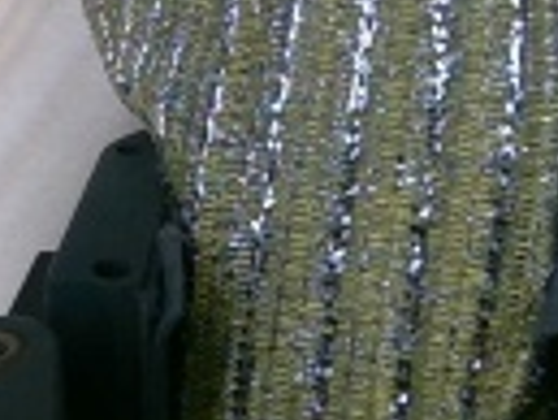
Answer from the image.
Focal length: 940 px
### What's the distance to the surface at (196,292) from the camera position, in m?
0.083

### What's the distance to the surface at (555,36) from the camera position, in m?
0.076

### What's the distance to the surface at (313,158) from the camera position, in m?
0.077

### What's the distance to the surface at (179,58) from the camera position, in m?
0.081

### What's the distance to the surface at (538,114) from the camera position, in m?
0.077

